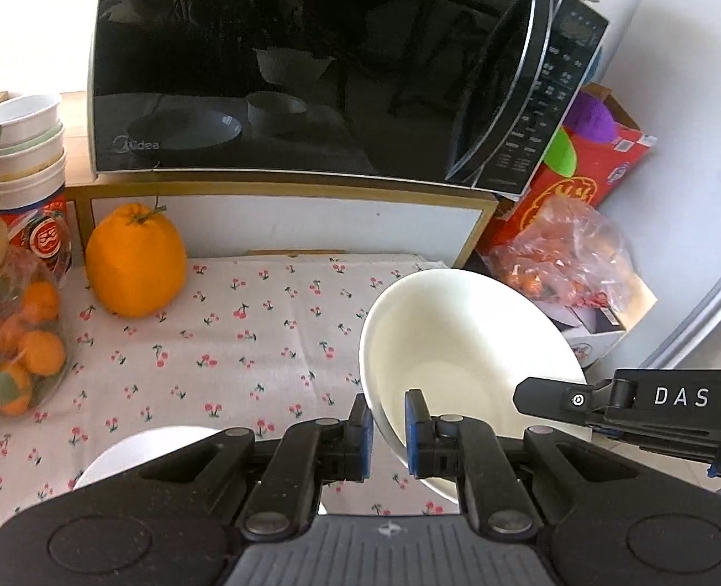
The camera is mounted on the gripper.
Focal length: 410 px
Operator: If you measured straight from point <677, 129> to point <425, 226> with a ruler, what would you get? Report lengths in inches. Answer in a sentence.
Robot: Point <677, 129> and point <425, 226> sit about 21 inches from each other.
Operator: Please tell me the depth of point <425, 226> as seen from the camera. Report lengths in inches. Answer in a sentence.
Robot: In camera coordinates, point <425, 226> has a depth of 20 inches.
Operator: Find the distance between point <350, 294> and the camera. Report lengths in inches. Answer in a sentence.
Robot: The distance between the lens and point <350, 294> is 17 inches.
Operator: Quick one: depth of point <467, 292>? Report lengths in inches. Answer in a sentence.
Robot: Point <467, 292> lies at roughly 8 inches from the camera.
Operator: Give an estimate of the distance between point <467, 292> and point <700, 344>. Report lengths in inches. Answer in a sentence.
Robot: The distance from point <467, 292> to point <700, 344> is 26 inches.
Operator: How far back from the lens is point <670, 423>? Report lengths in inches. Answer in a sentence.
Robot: Measured from the camera, point <670, 423> is 4 inches away.
